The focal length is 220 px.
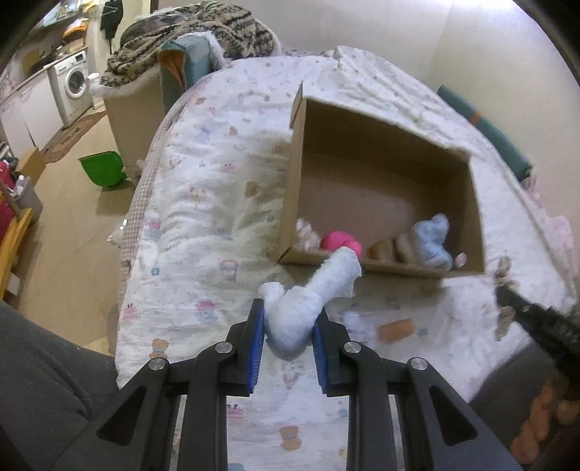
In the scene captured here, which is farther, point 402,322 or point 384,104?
point 384,104

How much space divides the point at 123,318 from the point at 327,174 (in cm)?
32.9

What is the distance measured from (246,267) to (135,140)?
80.0 cm

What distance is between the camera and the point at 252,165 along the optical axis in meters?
0.337

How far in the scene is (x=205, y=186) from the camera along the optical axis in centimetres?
29.4

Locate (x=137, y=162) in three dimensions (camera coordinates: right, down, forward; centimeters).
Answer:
(-62.6, -35.3, 73.4)

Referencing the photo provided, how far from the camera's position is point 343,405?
18.2cm

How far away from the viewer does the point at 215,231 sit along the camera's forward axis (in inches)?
10.98

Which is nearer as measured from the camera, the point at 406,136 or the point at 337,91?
the point at 406,136

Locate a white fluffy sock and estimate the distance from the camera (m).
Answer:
[311,293], 0.102 m

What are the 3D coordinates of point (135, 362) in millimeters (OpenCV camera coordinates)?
(-154, 118, 165)

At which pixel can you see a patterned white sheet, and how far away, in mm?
[203,203], 284 mm

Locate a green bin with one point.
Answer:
(101, 168)

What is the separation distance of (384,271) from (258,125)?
0.378 m

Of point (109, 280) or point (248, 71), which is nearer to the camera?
point (248, 71)

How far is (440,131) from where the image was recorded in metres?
0.683

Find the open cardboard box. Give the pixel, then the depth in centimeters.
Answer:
[472, 203], 25.1 centimeters

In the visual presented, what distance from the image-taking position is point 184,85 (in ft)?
1.217

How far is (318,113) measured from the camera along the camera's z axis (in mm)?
238

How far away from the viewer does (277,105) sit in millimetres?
497

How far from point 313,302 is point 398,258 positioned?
0.245 metres
